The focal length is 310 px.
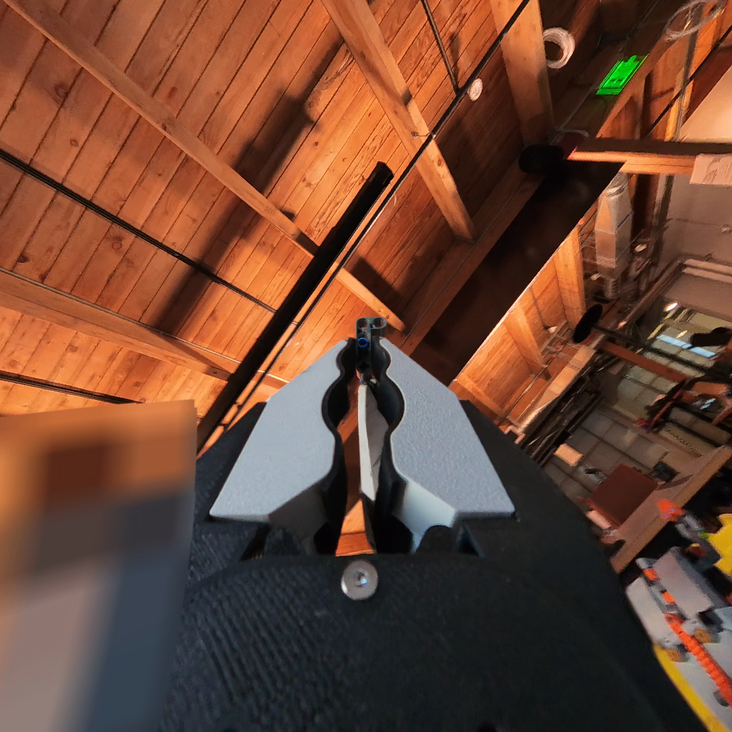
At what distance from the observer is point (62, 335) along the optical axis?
2.017m

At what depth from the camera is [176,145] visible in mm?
1875

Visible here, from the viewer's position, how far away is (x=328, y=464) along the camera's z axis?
0.074 m

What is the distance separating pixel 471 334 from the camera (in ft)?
10.109

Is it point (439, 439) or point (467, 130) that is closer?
point (439, 439)

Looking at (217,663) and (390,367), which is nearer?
(217,663)

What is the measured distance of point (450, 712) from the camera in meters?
0.038

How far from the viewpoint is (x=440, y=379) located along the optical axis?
310.8 centimetres

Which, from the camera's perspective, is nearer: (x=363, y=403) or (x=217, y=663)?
(x=217, y=663)

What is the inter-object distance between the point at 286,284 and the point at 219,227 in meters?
0.672

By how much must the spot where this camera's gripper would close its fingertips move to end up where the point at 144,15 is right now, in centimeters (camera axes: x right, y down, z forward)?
(-112.0, -176.5, 140.3)

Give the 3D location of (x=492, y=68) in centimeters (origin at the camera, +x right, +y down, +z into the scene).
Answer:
(113.5, -267.3, 275.9)

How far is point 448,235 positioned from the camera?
3488 millimetres

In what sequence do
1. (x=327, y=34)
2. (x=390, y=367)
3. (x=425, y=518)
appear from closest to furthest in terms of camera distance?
1. (x=425, y=518)
2. (x=390, y=367)
3. (x=327, y=34)

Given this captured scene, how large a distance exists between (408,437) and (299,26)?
2.852 m

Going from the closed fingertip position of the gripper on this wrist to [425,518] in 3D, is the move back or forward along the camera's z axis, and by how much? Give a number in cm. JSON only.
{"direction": "back", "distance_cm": 8.5}

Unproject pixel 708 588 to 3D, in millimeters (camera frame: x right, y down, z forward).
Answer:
(266, 173, 238)

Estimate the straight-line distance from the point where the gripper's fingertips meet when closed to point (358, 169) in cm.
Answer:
289.9

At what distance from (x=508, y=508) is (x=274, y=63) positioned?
276.7cm

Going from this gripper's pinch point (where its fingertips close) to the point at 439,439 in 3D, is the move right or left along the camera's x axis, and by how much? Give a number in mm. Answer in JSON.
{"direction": "right", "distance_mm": 21}

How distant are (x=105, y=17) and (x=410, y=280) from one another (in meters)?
2.784

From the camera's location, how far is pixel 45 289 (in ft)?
6.100

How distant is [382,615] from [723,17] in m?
7.679

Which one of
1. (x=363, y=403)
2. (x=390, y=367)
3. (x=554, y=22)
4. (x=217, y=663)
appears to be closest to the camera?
(x=217, y=663)

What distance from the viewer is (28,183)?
5.329 ft

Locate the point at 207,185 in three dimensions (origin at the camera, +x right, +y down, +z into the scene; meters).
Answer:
(-1.058, -1.205, 2.051)

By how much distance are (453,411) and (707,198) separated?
7.329 m
